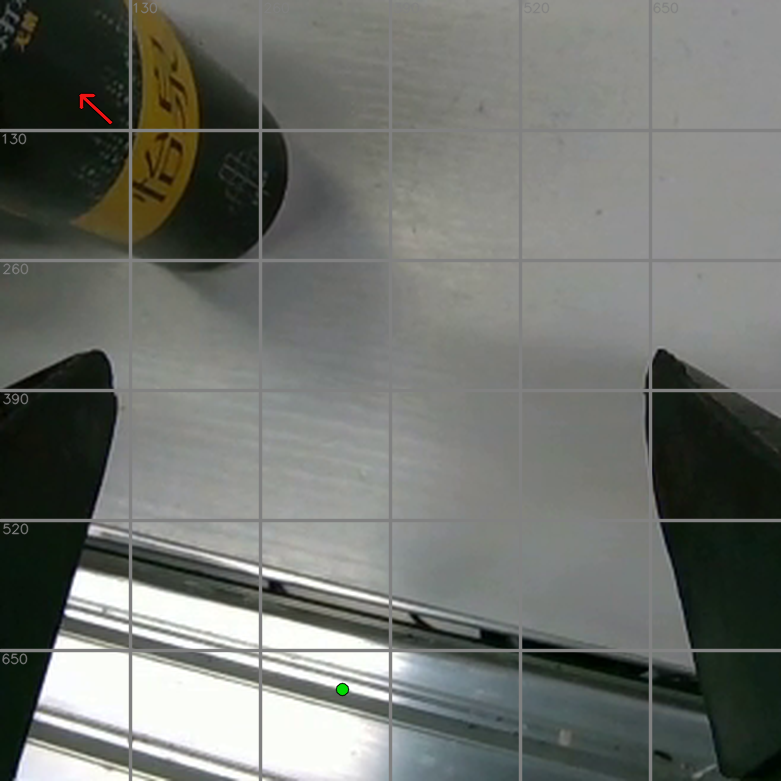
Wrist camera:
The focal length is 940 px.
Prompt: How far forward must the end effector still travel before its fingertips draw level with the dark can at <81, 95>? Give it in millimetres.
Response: Close to 51 mm.

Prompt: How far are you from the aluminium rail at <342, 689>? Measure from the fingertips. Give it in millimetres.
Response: My estimate: 132 mm.

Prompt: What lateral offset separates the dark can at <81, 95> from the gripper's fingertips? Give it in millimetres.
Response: 55 mm to the left, more or less.

